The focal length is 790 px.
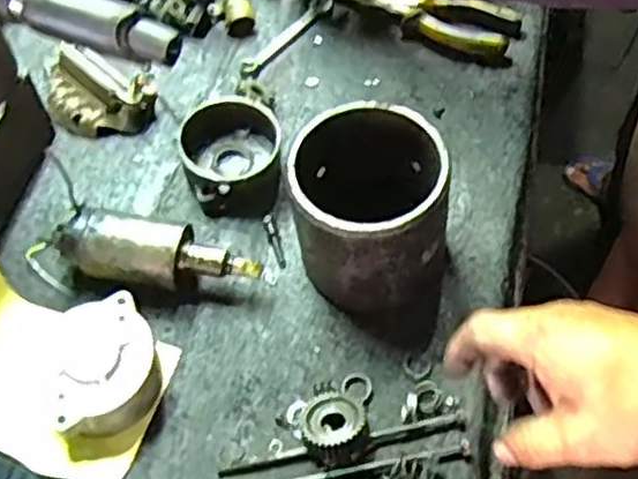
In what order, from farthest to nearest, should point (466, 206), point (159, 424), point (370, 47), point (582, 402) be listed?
1. point (370, 47)
2. point (466, 206)
3. point (159, 424)
4. point (582, 402)

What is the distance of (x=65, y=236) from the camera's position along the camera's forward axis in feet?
1.912

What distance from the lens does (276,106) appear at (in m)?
0.704

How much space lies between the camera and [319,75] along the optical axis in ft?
2.367

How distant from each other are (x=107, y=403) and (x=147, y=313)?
88mm

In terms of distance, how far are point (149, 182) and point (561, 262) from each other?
1.122 m

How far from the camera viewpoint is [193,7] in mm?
740

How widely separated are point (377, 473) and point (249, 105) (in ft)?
1.012

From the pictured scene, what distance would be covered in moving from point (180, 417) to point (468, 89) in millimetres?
378

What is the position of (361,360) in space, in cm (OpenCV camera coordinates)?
(3.1, 8.7, 56.9)

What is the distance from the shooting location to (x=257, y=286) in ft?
1.982

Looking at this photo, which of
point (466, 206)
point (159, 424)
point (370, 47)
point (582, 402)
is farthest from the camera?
point (370, 47)

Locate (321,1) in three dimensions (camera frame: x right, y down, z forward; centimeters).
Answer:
(0.2, -23.7, 77.5)

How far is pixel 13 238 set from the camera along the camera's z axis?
2.090 feet

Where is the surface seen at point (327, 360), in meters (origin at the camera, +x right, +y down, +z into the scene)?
(0.006, 0.087, 0.570)

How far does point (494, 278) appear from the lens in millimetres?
590

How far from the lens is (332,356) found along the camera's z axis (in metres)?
0.572

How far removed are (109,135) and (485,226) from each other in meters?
0.332

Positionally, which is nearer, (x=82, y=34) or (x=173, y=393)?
(x=82, y=34)

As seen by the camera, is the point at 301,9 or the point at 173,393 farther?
the point at 301,9

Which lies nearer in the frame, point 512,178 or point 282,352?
point 282,352

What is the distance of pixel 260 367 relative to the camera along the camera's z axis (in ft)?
1.877

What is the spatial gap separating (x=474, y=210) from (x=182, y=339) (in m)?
0.249
